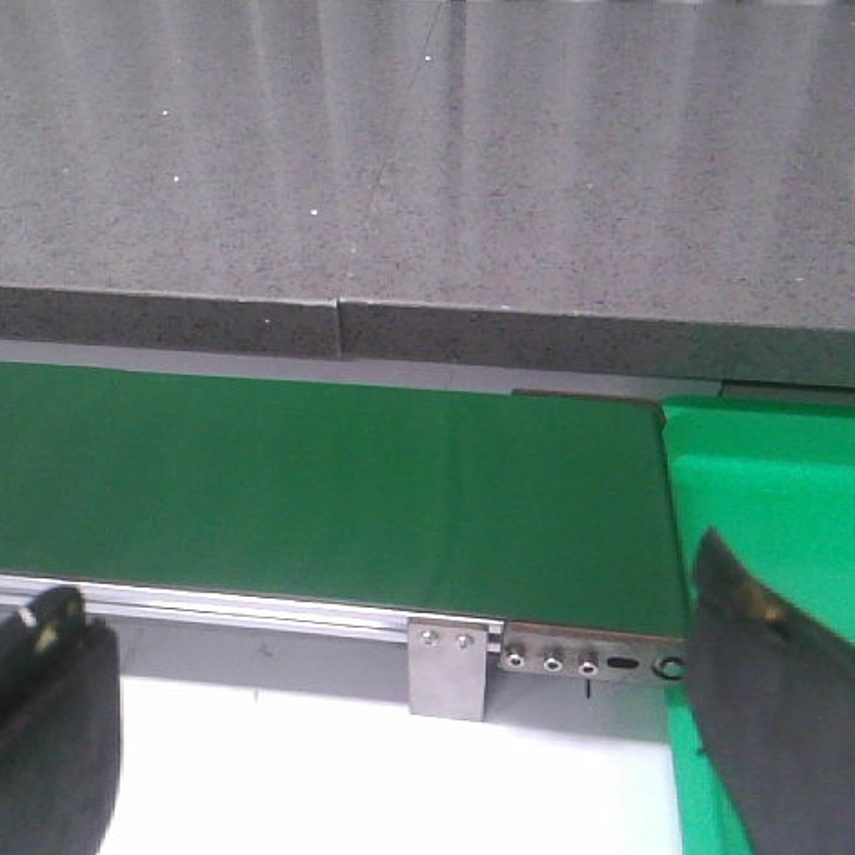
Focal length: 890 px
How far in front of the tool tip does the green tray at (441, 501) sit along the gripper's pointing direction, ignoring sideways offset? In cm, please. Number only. 28.3
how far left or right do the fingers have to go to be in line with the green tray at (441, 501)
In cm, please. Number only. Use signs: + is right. 2.6
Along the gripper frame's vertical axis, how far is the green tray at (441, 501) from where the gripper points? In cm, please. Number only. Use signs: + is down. 12.4
